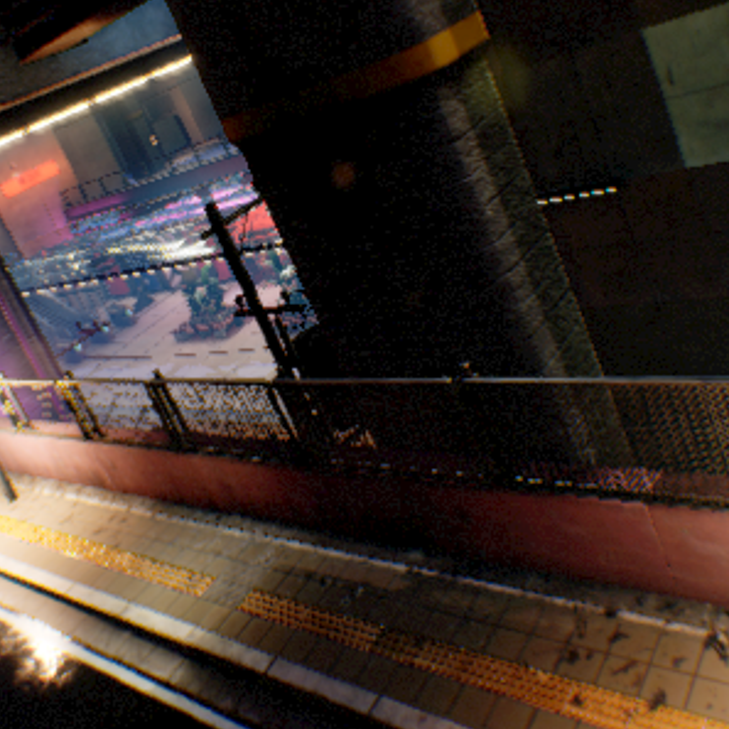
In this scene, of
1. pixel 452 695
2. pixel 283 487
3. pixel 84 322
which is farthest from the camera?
pixel 84 322

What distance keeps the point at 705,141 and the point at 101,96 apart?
15.9m

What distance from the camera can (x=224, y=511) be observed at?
11.6 m

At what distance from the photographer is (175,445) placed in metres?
11.2

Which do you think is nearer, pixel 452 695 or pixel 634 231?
pixel 452 695

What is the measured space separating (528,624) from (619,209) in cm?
1220

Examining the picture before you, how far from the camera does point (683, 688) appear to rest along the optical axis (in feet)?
22.9

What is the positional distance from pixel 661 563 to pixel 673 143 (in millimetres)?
11517

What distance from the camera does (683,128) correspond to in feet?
53.2

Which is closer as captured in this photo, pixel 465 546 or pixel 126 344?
pixel 465 546

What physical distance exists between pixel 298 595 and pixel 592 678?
11.2 feet

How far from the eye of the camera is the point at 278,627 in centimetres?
917

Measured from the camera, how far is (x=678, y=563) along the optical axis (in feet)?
24.4

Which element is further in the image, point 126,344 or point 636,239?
point 126,344

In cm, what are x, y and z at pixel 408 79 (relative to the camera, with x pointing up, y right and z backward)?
(296, 44, -786)

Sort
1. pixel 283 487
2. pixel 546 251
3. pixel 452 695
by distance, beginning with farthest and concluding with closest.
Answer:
pixel 283 487 → pixel 546 251 → pixel 452 695

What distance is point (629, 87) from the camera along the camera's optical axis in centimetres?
1621

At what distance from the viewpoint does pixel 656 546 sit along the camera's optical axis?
7458 millimetres

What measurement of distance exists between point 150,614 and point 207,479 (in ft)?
6.39

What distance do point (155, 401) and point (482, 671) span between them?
18.1 feet

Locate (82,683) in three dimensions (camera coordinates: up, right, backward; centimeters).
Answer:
(-376, -347, -987)

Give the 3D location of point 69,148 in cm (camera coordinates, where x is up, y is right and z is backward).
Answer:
(1639, -2240, -5533)

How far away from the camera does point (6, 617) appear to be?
11745 mm
